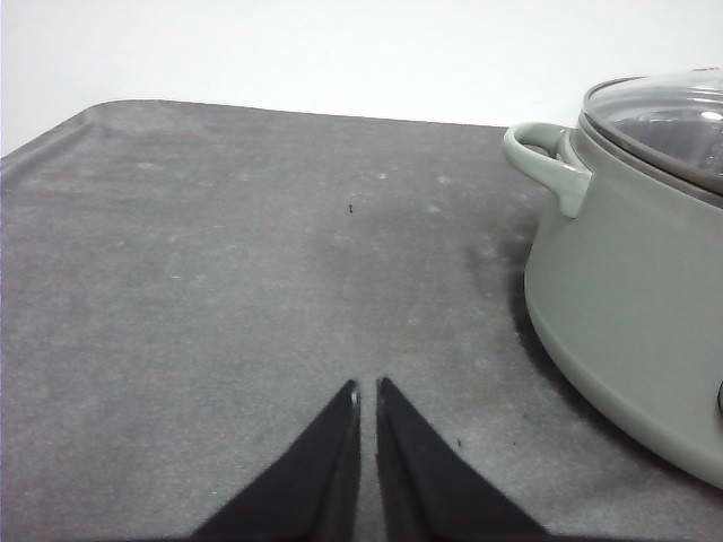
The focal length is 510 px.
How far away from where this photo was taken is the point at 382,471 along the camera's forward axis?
10.0 centimetres

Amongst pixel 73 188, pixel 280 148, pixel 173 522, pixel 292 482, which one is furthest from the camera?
pixel 280 148

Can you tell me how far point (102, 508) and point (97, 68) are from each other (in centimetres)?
62.3

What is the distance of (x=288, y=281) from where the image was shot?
1.201 feet

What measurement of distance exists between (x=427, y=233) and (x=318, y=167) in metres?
0.169

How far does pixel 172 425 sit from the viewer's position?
254 millimetres

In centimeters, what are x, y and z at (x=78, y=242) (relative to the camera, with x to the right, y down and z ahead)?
(-22.3, -2.1, 38.8)

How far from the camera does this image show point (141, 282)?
35.1 cm

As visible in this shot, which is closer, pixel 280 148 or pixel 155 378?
pixel 155 378

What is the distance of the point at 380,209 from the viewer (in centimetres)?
47.5

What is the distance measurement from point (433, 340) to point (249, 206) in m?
0.228

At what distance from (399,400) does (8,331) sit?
30.1 cm

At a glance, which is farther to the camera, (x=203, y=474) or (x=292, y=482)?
(x=203, y=474)

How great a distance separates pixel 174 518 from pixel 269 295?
162 mm

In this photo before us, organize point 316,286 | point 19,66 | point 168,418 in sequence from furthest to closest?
point 19,66 > point 316,286 > point 168,418

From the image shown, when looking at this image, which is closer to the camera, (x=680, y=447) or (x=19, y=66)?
(x=680, y=447)

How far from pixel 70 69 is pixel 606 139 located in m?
0.683

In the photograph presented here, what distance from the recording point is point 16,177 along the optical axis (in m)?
0.472

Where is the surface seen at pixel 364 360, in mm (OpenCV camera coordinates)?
(-7, 54, 303)

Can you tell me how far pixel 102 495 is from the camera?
221mm

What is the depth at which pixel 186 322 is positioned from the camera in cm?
32.1

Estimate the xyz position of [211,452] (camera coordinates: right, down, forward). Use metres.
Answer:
(-0.077, 0.086, 0.243)

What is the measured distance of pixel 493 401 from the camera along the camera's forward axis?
28.3 cm
